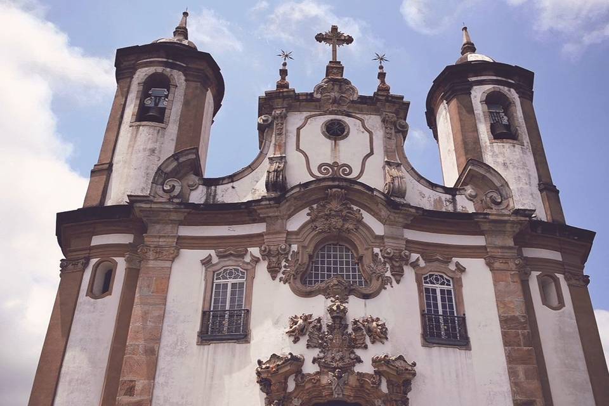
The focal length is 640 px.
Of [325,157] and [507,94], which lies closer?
[325,157]

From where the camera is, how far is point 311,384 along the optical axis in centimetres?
1269

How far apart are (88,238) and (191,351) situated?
4.19 m

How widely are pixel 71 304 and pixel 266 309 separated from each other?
450 centimetres

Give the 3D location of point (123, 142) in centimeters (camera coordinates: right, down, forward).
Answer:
(-495, -166, 1762)

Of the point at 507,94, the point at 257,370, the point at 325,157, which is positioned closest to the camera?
the point at 257,370

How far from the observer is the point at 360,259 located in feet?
47.3

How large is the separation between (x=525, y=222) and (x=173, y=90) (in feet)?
33.9

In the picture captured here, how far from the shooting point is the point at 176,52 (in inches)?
757

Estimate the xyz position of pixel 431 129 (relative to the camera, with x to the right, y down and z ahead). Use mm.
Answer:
(4262, -2476, 21594)

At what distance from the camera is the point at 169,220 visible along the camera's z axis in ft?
49.3

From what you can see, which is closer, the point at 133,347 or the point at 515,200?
the point at 133,347

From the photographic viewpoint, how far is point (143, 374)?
512 inches

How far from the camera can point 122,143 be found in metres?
17.6

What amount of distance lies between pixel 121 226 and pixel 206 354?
13.5ft

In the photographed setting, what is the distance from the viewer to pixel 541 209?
1712 cm

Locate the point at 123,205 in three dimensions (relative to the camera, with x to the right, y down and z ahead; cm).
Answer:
(-436, 7, 1552)

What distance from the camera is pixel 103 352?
13867mm

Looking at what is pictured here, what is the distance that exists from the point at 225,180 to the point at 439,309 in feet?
19.7

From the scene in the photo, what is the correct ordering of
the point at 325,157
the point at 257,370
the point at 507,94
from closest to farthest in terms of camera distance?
1. the point at 257,370
2. the point at 325,157
3. the point at 507,94

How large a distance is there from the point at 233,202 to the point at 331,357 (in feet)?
15.2

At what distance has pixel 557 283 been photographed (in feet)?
50.9
